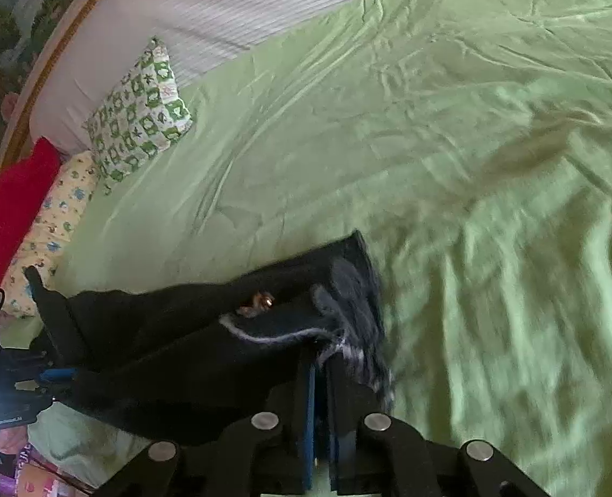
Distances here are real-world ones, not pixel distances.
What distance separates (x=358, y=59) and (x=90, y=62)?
0.64 meters

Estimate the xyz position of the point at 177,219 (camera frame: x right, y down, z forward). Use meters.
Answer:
(-0.169, -0.039, 0.412)

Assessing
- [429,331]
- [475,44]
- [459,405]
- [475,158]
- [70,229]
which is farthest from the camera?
[70,229]

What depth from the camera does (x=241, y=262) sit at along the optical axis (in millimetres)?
235

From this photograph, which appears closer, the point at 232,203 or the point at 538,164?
the point at 538,164

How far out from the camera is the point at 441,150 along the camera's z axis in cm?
18.9

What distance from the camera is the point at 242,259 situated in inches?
9.34

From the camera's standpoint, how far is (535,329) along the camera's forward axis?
0.326ft

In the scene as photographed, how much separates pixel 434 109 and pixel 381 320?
170mm

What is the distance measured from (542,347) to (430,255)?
68 millimetres

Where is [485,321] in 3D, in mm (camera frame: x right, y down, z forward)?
(71, 28, 114)

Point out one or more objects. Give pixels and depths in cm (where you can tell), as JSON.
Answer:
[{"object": "green-and-white patterned pillow", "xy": [139, 113], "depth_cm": 58.8}, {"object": "small metal button", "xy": [261, 301]}, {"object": "red cushion", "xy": [11, 207]}]

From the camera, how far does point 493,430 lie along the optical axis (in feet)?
0.29

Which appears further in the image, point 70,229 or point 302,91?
point 70,229

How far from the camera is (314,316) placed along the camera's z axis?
0.399ft

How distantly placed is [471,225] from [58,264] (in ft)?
2.96

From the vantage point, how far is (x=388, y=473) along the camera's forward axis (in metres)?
0.06

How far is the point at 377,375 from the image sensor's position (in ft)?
0.40
